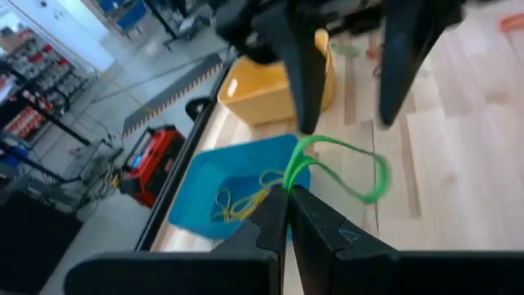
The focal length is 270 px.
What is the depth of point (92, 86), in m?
5.246
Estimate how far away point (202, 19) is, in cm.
418.9
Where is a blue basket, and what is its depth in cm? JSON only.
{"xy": [228, 168], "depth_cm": 43.9}
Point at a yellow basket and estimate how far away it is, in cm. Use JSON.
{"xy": [259, 99], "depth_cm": 44.3}
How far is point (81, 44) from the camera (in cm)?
496.9
